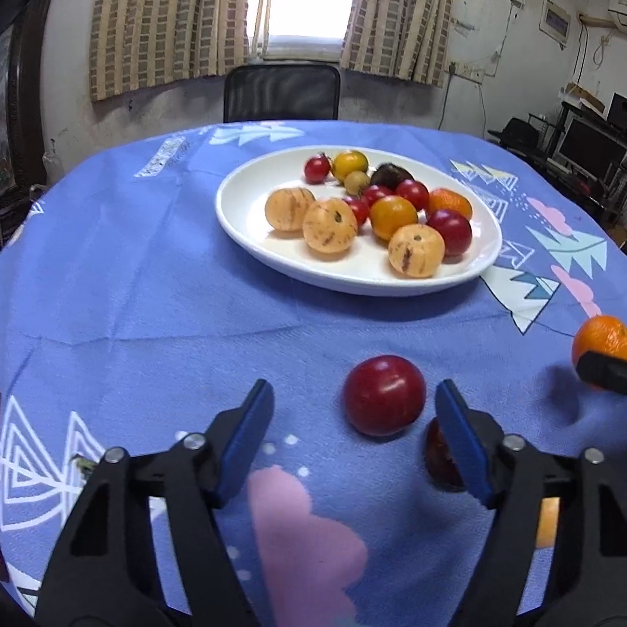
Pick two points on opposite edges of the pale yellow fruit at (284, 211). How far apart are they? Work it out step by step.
Real size: about 3.6 cm
Endpoints: (276, 230), (297, 187)
Size in the image = sqrt((297 - 276)^2 + (230 - 187)^2) = 48 px
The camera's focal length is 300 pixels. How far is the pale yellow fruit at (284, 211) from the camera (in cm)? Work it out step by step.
Depth = focal length * real size / size in the image = 300 * 3.6 / 48 = 22.5 cm
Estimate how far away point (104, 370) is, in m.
0.129
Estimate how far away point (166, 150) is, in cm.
36.8
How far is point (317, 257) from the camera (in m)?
0.217
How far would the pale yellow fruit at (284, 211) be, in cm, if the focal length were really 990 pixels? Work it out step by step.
Depth = focal length * real size / size in the image = 990 * 3.6 / 48 = 74.2 cm
